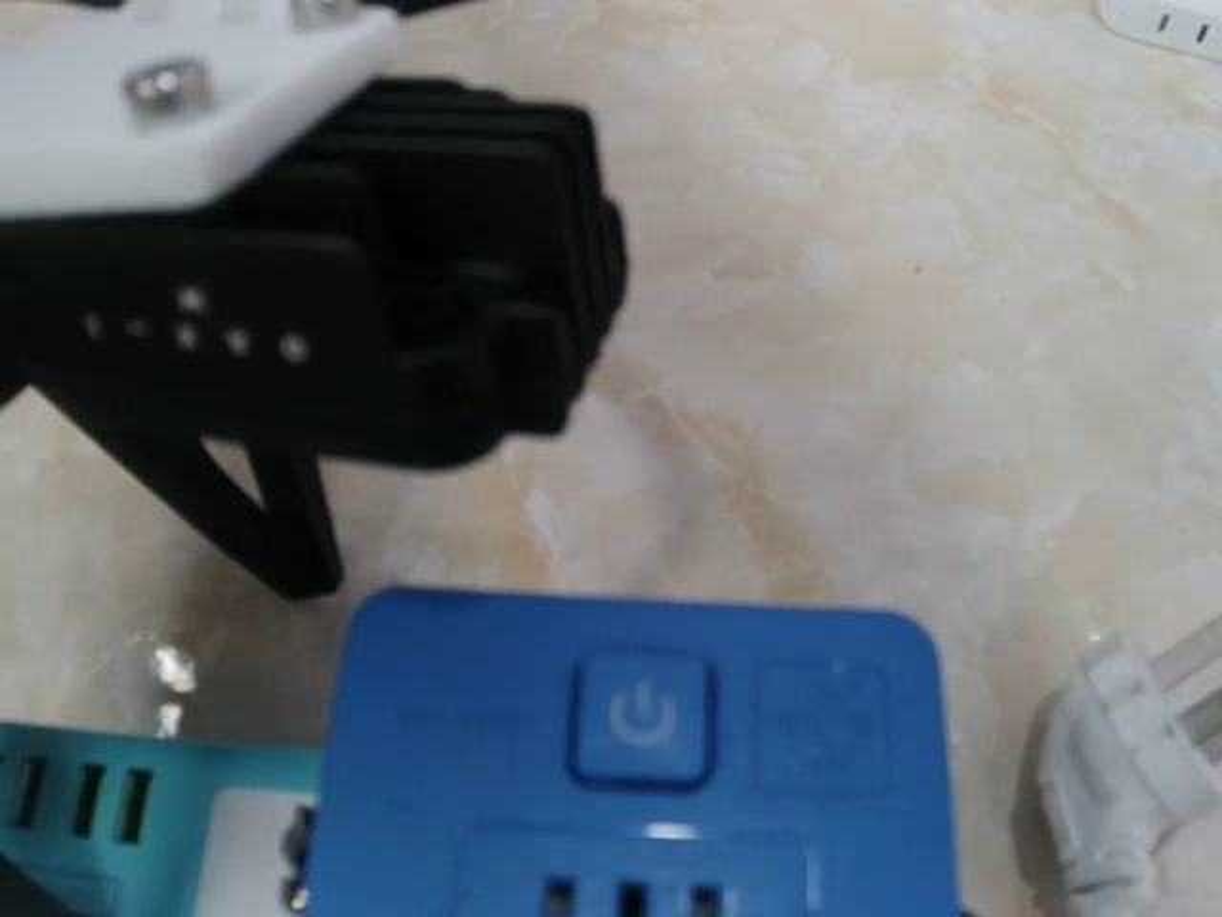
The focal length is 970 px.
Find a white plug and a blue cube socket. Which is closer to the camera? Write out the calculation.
White plug: at (1131, 759), depth ≈ 13.9 cm
Blue cube socket: at (541, 755), depth ≈ 8.8 cm
Depths: 8.8 < 13.9
Answer: blue cube socket
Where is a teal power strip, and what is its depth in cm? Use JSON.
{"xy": [125, 826], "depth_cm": 14.6}
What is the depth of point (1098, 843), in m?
0.142
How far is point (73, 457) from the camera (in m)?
0.221
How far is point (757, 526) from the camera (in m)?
0.198
